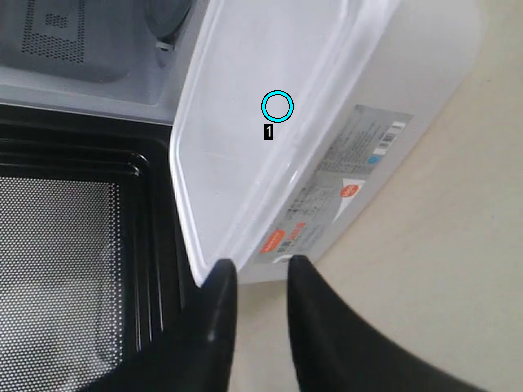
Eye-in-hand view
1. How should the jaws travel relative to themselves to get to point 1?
right by 0.9 cm / up by 4.1 cm / forward by 7.2 cm
